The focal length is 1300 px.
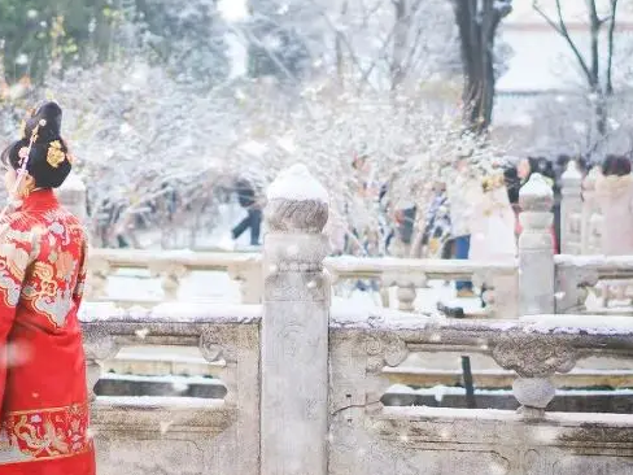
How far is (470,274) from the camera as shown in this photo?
11.2 m

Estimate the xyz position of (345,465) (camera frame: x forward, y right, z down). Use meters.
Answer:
(5.40, 0.12, 0.94)

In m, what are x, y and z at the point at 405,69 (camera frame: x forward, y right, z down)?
(28.30, 1.92, -3.63)

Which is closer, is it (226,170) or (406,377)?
(406,377)

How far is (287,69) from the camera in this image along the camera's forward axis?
32.5 m

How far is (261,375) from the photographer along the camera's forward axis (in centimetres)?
540

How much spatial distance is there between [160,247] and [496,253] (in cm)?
1020

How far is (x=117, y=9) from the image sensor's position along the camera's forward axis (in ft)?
81.1

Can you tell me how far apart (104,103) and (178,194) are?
3.89m

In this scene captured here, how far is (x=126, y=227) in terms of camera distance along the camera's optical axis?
21.4 meters

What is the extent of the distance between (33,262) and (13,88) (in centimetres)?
1519

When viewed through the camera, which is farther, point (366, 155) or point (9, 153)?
point (366, 155)

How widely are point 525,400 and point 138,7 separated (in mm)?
21782

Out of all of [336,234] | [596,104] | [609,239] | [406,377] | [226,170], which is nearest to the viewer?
[406,377]

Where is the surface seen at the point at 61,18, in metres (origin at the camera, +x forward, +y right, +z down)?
(22.45, -4.40, -3.77)

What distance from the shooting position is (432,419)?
5.34 metres

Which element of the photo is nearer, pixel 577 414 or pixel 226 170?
pixel 577 414

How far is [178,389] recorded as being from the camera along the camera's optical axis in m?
11.1

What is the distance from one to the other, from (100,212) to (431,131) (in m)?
6.13

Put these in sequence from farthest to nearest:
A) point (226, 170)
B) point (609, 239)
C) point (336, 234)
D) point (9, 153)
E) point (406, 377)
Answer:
point (226, 170) → point (336, 234) → point (609, 239) → point (406, 377) → point (9, 153)

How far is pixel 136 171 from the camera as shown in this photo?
19352 millimetres

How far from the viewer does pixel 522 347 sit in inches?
212

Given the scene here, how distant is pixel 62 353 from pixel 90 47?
19296 millimetres
